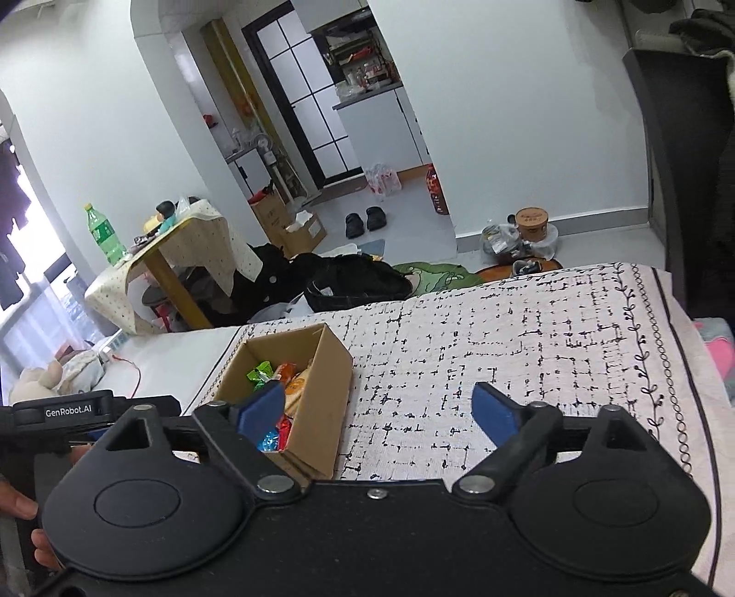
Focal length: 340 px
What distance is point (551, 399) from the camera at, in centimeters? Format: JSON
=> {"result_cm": 32.6}
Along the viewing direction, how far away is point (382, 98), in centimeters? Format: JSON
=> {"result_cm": 222.0}
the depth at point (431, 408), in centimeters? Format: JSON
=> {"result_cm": 40.1}
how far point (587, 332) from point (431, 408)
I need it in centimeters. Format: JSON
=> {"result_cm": 21.9}
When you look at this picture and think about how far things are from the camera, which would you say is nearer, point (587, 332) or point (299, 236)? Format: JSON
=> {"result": "point (587, 332)"}
